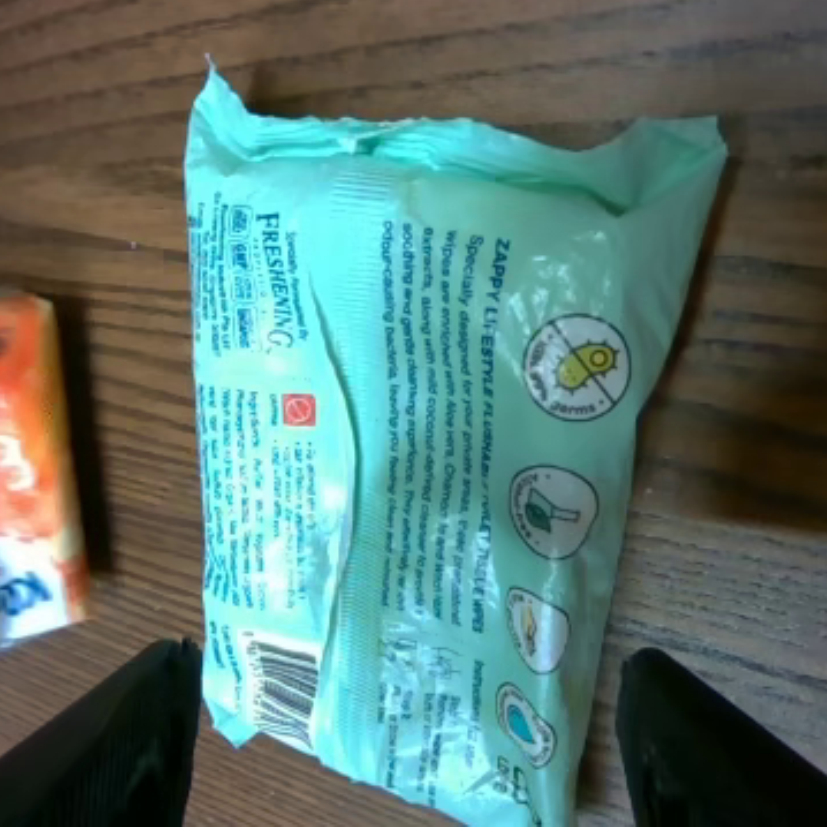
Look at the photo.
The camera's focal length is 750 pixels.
> What move, in centimeters along the camera axes (x right, y down, z forward), would bring the gripper's fingertips exactly to the green packet?
(0.1, -3.7, 0.8)
> What are the components, in centimeters, of the vector that starts at the fingertips and ends at the barcode? Use camera axes x right, y down, z forward.
(-2.3, 1.6, 4.3)
